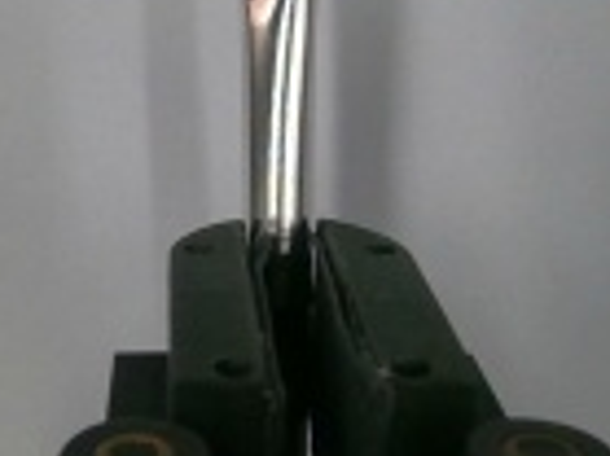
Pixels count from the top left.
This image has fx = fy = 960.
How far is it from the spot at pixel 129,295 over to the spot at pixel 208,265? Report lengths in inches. Around 2 inches, point to point.
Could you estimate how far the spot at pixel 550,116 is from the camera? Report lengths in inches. Roughly 5 inches.
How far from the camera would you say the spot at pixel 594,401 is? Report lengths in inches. Approximately 5 inches.
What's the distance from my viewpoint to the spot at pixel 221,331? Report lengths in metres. The camera is 0.08 metres from the spot at pixel 221,331.
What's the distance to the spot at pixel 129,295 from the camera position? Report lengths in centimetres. Estimated at 14 centimetres.
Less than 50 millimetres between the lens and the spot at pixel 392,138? No.
